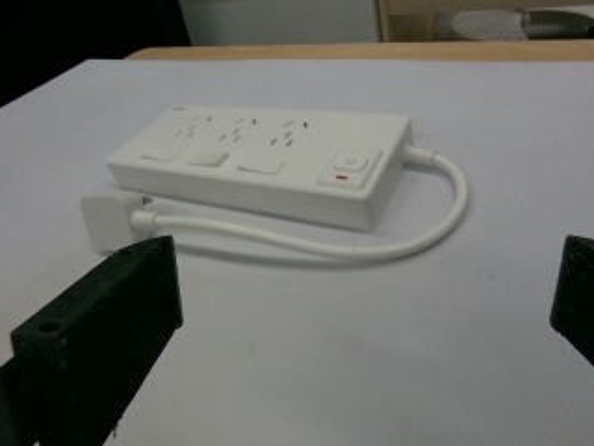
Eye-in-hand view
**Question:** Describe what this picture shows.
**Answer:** A white power strip with its short cord curled around in front lies on a white surface, with dark gripper fingers at the left and right edges.

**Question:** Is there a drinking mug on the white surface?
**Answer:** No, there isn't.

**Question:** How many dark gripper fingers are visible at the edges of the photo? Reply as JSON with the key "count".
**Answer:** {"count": 2}

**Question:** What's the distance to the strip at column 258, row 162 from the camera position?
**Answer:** 25.8 centimetres

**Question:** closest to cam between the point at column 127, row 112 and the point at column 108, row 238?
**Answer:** the point at column 108, row 238

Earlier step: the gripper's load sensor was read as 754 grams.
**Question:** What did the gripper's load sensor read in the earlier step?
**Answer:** The load sensor read 754 grams.

